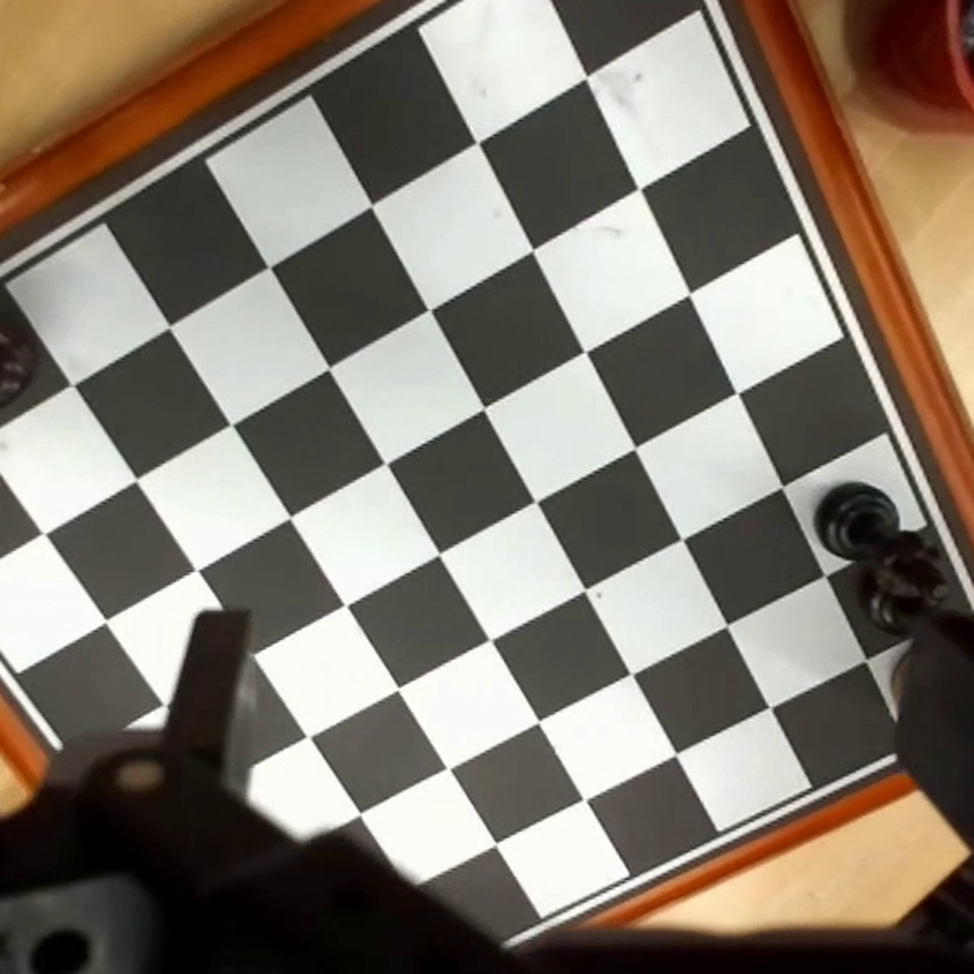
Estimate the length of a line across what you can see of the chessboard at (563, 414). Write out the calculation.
True size ≈ 37.0 cm
Edges: (6, 753), (879, 222)
Size in pixels = √((879 − 6)² + (753 − 222)²) = 1022 px
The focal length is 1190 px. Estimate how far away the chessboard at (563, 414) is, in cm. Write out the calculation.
Distance = focal length × true size / size in pixels = 1190 × 37.0 / 1022 = 43.1 cm
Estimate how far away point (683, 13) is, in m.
0.381
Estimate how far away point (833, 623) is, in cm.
44.9
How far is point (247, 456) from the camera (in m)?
0.421
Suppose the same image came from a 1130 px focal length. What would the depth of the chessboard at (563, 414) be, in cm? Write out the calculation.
Distance = focal length × true size / size in pixels = 1130 × 37.0 / 1022 = 40.9 cm
